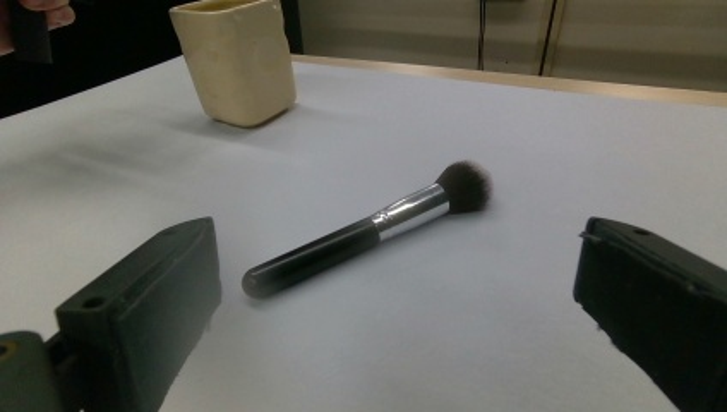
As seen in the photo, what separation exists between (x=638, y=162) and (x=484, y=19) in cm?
127.2

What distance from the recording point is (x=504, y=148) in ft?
0.987

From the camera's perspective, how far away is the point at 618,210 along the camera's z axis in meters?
0.231

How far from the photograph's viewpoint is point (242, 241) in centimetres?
23.9

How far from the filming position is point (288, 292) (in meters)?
0.202

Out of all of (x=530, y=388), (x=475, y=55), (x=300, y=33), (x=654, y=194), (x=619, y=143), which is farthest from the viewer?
(x=300, y=33)

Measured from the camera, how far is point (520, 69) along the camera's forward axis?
139.8 cm

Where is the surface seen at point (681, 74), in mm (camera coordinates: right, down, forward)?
(1037, -425, 1204)

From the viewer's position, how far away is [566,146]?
296mm

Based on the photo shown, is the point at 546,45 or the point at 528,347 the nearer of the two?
the point at 528,347

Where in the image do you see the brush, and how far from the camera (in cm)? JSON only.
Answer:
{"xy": [360, 232], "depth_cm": 21.5}

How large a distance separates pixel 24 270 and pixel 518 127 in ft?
1.244

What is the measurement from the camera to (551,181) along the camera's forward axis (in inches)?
10.26

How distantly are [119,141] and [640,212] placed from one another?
0.453 meters

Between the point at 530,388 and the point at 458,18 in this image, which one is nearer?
the point at 530,388

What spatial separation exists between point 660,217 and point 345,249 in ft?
0.622

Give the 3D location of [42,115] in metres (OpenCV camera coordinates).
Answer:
(-0.403, -0.112, 0.464)

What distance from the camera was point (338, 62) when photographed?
0.591m
